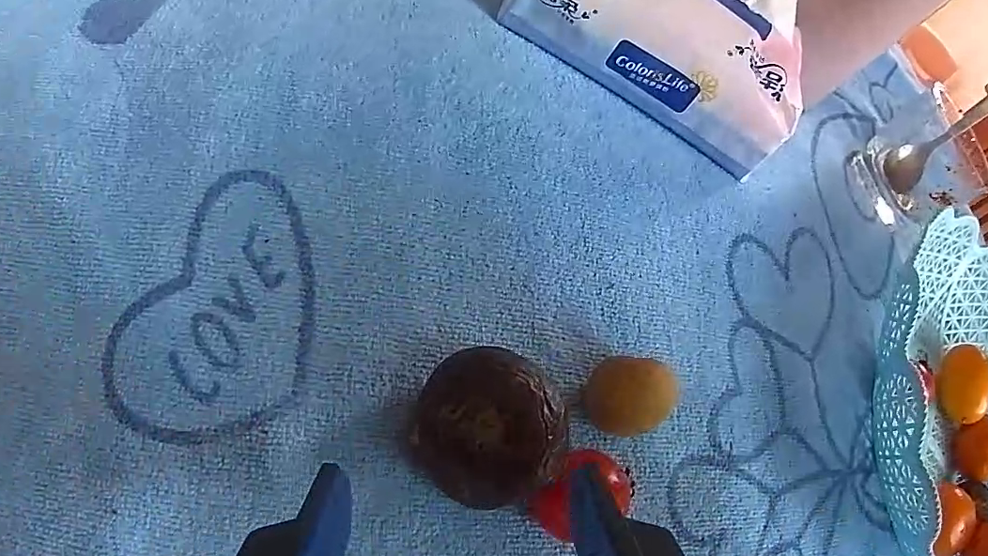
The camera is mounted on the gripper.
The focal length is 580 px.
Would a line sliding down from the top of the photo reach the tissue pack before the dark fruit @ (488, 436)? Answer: yes
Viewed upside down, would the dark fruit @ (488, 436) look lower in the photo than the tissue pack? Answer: no
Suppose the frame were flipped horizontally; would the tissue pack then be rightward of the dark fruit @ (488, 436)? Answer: no
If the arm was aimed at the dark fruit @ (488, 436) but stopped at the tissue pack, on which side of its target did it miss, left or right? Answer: right
